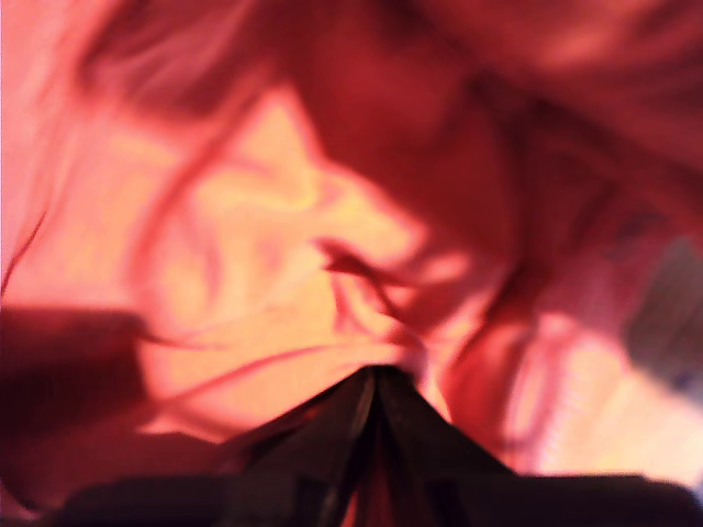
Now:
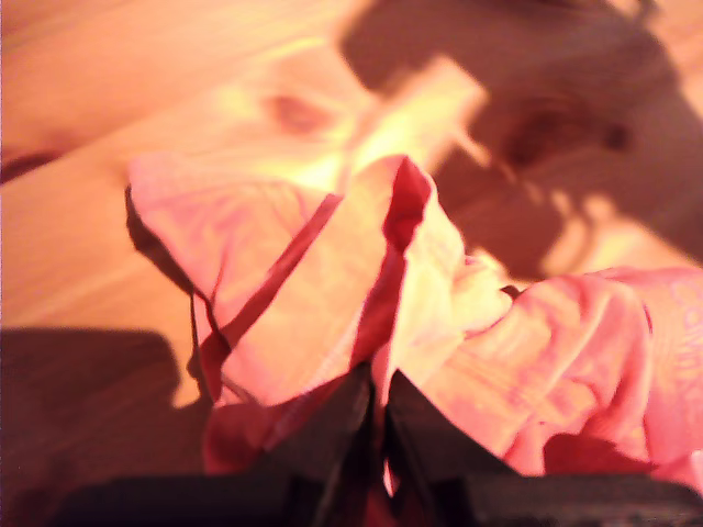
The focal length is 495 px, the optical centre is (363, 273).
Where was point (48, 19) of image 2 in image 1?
out of view
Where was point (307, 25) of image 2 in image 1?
out of view
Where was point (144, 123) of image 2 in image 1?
out of view
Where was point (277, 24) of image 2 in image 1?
out of view
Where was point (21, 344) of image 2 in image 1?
out of view
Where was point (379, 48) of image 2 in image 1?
out of view
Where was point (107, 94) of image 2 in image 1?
out of view
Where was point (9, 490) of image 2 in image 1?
out of view
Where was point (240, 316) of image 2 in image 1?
out of view
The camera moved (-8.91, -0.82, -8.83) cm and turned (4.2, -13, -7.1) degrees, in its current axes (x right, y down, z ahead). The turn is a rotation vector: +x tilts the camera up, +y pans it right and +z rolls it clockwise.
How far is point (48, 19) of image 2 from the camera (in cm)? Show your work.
In image 1: out of view, so can't triangulate
Depth ≈ 20.4 cm
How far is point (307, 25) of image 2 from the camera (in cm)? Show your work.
In image 1: out of view, so can't triangulate
Depth ≈ 22.1 cm
